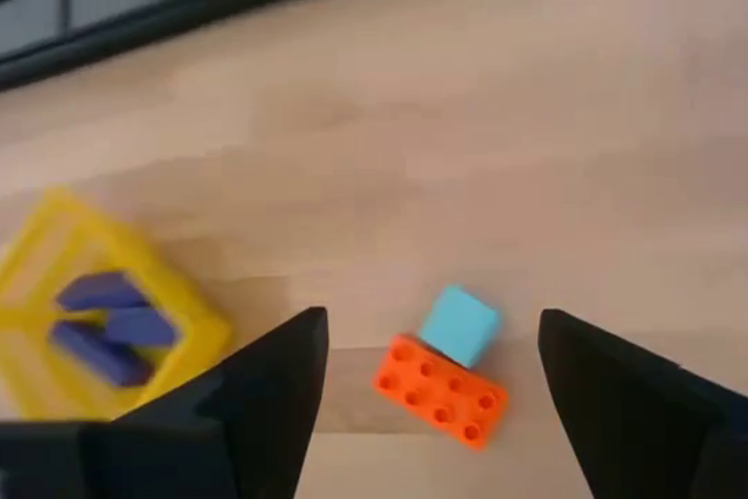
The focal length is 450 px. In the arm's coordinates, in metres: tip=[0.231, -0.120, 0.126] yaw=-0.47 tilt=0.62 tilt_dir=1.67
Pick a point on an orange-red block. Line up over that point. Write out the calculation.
Orange-red block: at (441, 392)
Where the gripper would land: (510, 316)
Error right in the image ≈ -0.033 m
Error up in the image ≈ -0.039 m
Image right, in the arm's axes = (cos(yaw), sin(yaw)) = (cos(-0.47), sin(-0.47)) = (0.892, -0.453)
Image up, in the arm's axes = (-sin(yaw), cos(yaw)) = (0.453, 0.892)
Move = error right · image right + error up · image up = -0.033 · (0.892, -0.453) + (-0.039) · (0.453, 0.892) = (-0.047, -0.020) m
New position = tip + move = (0.231, -0.120) + (-0.047, -0.020) = (0.184, -0.140) m
Distance to move = √((-0.047)² + (-0.020)²) = 0.051 m
Lined up before moving (within 0.02 m)? 0.051 ≥ 0.02, so no
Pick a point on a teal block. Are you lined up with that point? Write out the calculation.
Teal block: at (457, 326)
Where the gripper would land: (510, 316)
Error right in the image ≈ -0.022 m
Error up in the image ≈ -0.006 m
Image right, in the arm's axes = (cos(yaw), sin(yaw)) = (cos(-0.47), sin(-0.47)) = (0.892, -0.453)
Image up, in the arm's axes = (-sin(yaw), cos(yaw)) = (0.453, 0.892)
Move = error right · image right + error up · image up = -0.022 · (0.892, -0.453) + (-0.006) · (0.453, 0.892) = (-0.022, 0.005) m
New position = tip + move = (0.231, -0.120) + (-0.022, 0.005) = (0.209, -0.115) m
Distance to move = √((-0.022)² + 0.005²) = 0.023 m
Lined up (within 0.02 m)? 0.023 ≥ 0.02, so no
